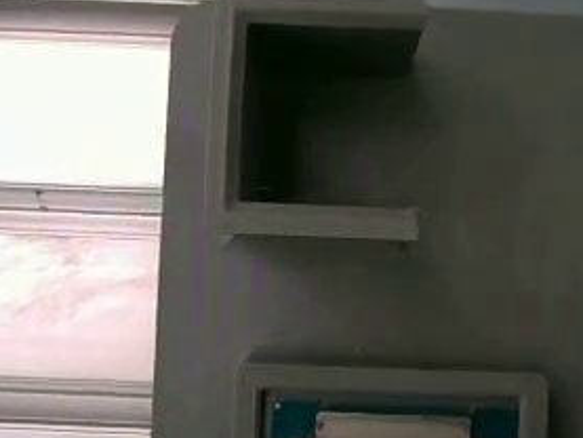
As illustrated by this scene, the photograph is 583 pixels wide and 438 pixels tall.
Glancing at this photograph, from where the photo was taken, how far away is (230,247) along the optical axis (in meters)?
0.169

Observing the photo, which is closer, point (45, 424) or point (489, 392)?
point (489, 392)

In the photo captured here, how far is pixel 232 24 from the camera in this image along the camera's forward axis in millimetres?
130

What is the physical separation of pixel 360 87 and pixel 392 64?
0.013m

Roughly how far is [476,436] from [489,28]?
81 millimetres

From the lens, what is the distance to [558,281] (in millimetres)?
166

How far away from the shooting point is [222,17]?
0.430 feet

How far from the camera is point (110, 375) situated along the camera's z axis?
17.8 cm

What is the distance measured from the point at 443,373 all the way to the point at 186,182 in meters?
0.063

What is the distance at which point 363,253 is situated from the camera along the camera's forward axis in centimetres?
16.6

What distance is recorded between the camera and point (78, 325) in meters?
0.178

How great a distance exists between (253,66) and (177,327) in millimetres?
57

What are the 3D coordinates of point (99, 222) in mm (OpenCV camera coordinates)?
(-40, 1, 179)

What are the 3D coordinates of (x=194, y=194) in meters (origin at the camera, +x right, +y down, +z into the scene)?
(-0.019, -0.005, 0.170)

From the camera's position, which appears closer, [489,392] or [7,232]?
[489,392]

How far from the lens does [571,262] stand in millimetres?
166

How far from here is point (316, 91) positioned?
0.553 feet

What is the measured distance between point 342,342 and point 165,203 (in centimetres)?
4.5

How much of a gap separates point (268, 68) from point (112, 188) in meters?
0.044

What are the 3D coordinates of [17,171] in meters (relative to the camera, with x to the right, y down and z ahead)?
(-0.057, -0.010, 0.179)
